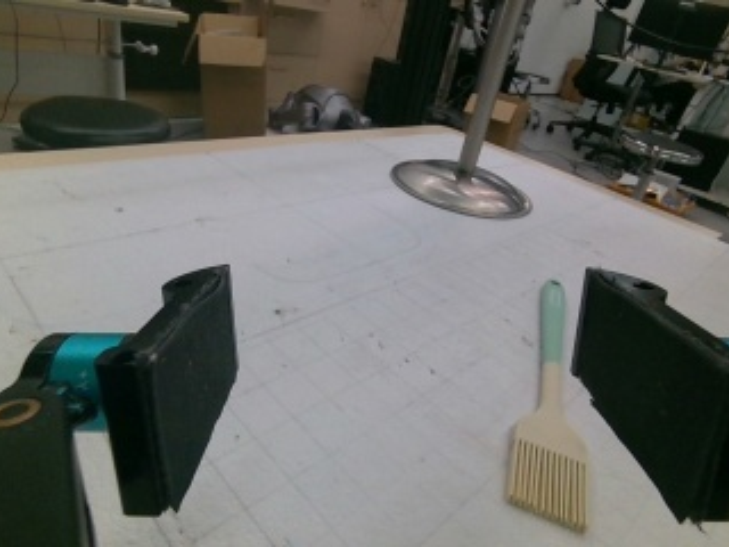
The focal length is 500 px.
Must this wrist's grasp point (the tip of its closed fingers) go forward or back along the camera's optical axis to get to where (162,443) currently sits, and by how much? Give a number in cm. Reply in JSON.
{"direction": "back", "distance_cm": 4.6}

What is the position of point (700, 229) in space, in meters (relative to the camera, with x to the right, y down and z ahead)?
(0.381, -0.050, 0.562)

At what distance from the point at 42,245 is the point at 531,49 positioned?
15.036ft

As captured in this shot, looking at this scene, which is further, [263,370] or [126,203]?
[126,203]

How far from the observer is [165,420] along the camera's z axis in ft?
0.225

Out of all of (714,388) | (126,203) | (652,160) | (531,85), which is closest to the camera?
(714,388)

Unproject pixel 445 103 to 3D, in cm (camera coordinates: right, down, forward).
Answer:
(57.0, -120.3, 350.9)

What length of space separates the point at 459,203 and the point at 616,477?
0.293 m

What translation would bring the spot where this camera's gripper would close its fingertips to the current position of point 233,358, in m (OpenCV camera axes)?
(-0.034, 0.009, -0.016)

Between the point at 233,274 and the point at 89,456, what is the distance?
140 mm

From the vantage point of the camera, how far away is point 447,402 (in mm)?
239

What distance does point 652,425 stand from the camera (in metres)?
0.080

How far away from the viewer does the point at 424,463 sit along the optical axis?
20.5 cm

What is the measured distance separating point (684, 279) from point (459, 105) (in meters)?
3.321

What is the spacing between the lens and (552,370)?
275 millimetres

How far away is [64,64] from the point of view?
1726 millimetres

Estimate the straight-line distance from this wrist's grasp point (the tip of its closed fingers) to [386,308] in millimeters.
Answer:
186

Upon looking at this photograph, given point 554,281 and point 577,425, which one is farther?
point 554,281

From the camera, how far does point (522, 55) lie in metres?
4.201

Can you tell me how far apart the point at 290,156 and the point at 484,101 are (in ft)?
0.653

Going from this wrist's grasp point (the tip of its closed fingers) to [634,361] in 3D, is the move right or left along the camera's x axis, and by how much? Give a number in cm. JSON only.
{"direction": "right", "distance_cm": 3.8}

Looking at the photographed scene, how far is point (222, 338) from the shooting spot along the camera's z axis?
91 mm

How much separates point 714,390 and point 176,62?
9.064ft

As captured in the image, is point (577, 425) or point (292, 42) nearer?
point (577, 425)

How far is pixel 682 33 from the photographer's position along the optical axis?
10.340ft

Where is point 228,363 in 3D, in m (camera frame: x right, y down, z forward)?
(-0.026, 0.017, 0.095)

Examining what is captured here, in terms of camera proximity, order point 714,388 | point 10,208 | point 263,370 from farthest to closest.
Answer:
point 10,208, point 263,370, point 714,388
